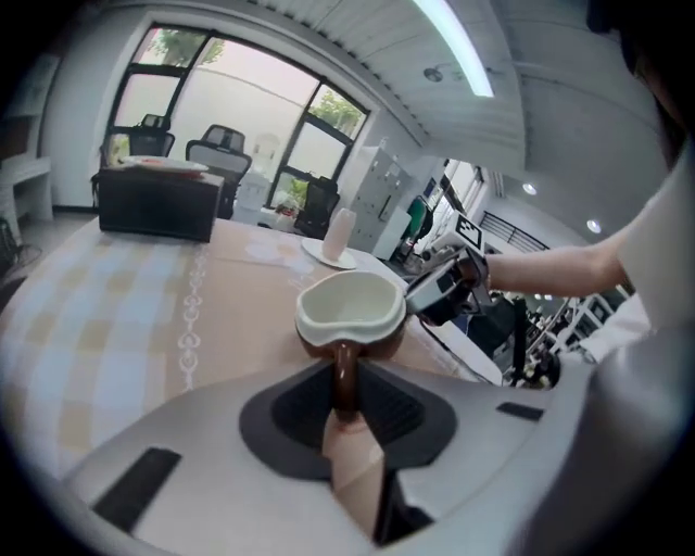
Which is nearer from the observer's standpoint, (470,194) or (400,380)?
(400,380)

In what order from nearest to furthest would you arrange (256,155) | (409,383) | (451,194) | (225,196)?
(409,383) → (225,196) → (256,155) → (451,194)

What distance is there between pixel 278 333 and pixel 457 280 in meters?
0.239

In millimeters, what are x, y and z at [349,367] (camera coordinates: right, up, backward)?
(3, -59, -99)

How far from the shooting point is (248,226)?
359 mm

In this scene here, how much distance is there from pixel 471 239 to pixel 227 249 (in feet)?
1.277

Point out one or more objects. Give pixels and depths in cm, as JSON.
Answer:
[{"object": "cup", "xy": [350, 310], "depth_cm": 14.6}]

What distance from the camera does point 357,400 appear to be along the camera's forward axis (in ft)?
0.309

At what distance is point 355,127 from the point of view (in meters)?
2.115

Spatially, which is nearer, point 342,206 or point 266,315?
point 266,315

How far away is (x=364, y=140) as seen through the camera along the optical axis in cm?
206.3

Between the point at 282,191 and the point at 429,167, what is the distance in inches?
120.19

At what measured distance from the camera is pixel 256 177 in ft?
4.960

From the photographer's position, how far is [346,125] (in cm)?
203.7

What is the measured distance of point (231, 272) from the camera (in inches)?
7.96

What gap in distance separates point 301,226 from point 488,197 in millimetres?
7446

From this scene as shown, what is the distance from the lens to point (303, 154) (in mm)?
2050

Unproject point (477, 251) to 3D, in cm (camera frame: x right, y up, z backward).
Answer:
(19.1, 3.7, -19.6)
